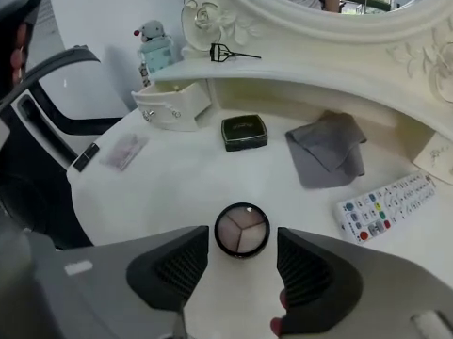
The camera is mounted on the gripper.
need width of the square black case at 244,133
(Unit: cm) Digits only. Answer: 6.4
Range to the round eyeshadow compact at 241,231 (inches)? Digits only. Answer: 4.6
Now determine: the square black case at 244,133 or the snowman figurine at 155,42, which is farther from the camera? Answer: snowman figurine
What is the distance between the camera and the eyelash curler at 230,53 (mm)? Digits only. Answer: 242
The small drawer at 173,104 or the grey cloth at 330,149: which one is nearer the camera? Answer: grey cloth
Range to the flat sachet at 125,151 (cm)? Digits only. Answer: 22.4
